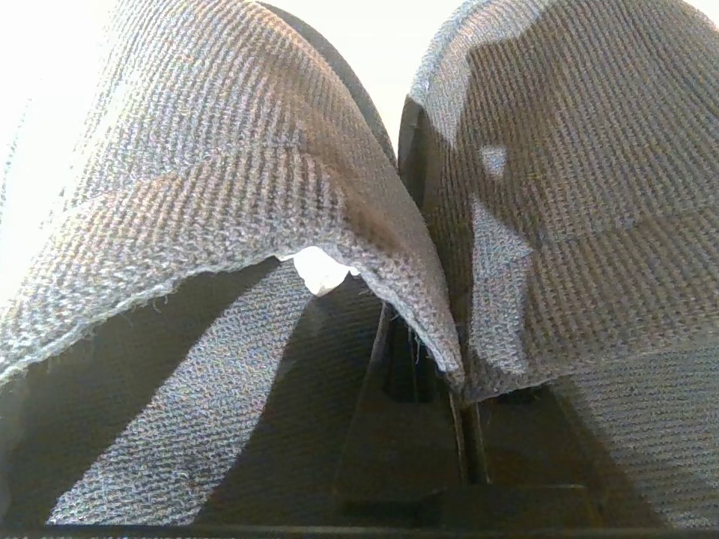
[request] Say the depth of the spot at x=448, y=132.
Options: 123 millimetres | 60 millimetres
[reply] 123 millimetres
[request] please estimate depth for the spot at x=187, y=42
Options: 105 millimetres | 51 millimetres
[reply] 105 millimetres
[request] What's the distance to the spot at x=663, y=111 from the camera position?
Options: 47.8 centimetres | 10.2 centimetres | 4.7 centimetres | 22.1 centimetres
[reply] 10.2 centimetres
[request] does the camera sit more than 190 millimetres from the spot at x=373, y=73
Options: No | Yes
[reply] Yes
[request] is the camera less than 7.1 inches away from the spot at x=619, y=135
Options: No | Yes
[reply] Yes
